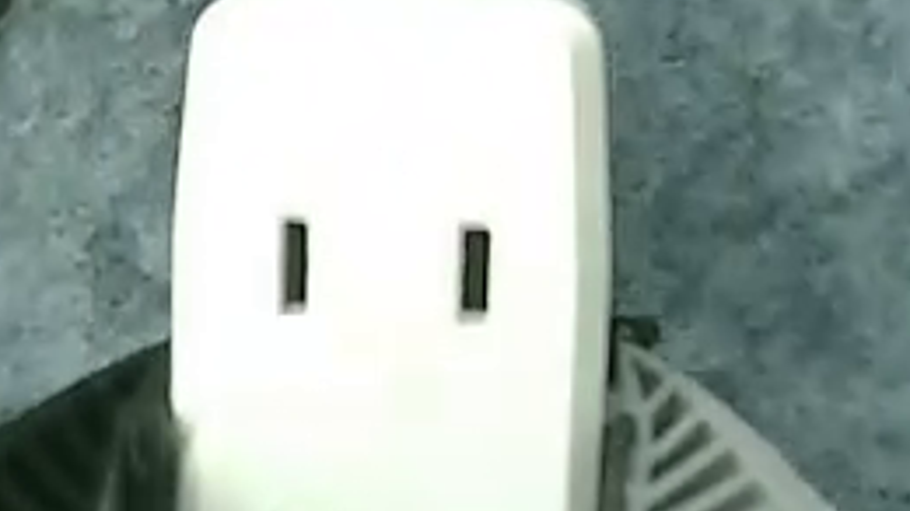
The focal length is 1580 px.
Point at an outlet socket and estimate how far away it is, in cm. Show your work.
Location: (390, 201)
Edge pixels: (174, 275), (608, 291)
Span in pixels = sqrt((608 - 174)**2 + (291 - 275)**2) = 434 px
Actual span ~ 3.0 cm
Depth = focal length * actual span / span in pixels = 1580 * 3.0 / 434 = 10.9 cm
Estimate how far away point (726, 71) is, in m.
0.14
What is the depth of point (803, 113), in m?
0.14
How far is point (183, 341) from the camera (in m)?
0.11
